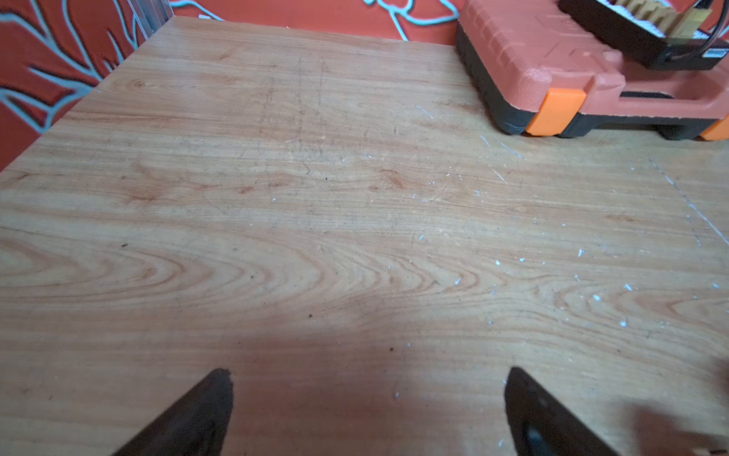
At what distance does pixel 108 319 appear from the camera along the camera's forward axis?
0.505 feet

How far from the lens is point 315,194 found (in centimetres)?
21.3

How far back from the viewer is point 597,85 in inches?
8.77

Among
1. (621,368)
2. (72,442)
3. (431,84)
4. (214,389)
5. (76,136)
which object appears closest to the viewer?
(214,389)

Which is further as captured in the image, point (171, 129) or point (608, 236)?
point (171, 129)

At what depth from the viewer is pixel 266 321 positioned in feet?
0.52

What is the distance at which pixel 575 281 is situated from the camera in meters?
0.18

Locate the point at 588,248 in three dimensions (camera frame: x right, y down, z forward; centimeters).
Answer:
(16.2, 1.3, 19.9)

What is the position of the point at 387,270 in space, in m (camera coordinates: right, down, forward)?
(0.015, 0.026, 0.180)

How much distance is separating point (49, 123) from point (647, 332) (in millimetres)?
527

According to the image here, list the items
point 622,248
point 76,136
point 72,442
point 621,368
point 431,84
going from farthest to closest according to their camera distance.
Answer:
1. point 431,84
2. point 76,136
3. point 622,248
4. point 621,368
5. point 72,442

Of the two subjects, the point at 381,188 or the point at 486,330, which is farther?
the point at 381,188

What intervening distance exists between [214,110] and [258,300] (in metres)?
0.19

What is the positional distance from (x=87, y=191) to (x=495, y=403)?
295 mm

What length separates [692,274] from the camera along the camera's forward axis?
7.54 inches

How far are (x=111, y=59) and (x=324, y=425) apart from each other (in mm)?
451

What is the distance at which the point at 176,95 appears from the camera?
10.83 inches

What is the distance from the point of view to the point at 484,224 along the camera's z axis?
8.08 inches

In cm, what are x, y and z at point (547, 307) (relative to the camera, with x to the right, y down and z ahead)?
(11.4, 4.6, 17.2)

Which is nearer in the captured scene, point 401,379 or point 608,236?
point 401,379

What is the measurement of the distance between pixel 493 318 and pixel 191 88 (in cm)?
33.6

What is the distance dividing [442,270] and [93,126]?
315mm

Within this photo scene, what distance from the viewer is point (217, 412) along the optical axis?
93 mm
